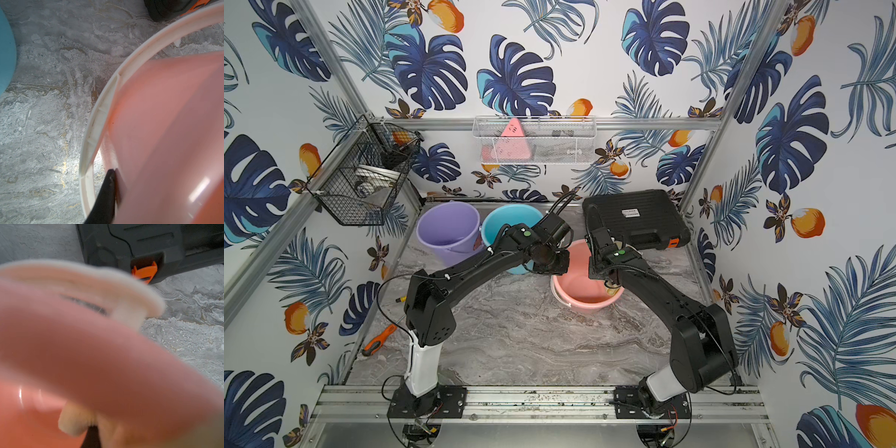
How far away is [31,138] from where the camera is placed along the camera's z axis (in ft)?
0.686

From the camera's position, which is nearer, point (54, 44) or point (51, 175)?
point (54, 44)

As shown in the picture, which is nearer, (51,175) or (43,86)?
(43,86)

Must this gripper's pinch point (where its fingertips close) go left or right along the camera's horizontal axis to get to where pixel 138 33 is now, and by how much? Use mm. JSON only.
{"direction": "right", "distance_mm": 37}

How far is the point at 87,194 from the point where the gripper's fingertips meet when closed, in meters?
0.071

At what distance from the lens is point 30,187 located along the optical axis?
22.1 centimetres

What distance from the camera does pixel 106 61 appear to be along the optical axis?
0.696ft

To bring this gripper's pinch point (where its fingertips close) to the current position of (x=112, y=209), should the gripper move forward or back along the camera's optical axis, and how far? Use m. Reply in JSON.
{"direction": "back", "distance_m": 0.030}

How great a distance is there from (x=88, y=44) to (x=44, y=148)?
0.172m

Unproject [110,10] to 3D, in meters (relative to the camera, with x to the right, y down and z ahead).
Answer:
(-0.002, -0.154, 0.199)

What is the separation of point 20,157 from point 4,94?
0.090 m

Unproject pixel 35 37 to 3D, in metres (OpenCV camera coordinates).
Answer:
(-0.108, -0.099, 0.186)

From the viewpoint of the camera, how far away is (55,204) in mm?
234

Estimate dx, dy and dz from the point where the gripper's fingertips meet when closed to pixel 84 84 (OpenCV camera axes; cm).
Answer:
(-5.4, -9.0, 11.5)

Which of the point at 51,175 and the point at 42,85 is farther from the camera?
the point at 51,175

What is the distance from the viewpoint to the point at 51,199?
231 mm

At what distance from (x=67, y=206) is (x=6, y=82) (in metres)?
0.211

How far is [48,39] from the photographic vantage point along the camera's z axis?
0.623 feet

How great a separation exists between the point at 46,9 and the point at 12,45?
0.218 feet

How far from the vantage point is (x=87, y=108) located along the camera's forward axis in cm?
21.9

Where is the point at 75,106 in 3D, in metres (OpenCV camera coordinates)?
(-0.059, -0.009, 0.215)

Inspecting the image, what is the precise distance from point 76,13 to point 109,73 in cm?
9.5

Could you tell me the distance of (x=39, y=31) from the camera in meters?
0.186

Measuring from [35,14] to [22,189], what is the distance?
0.246 m

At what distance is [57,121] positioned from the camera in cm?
21.3
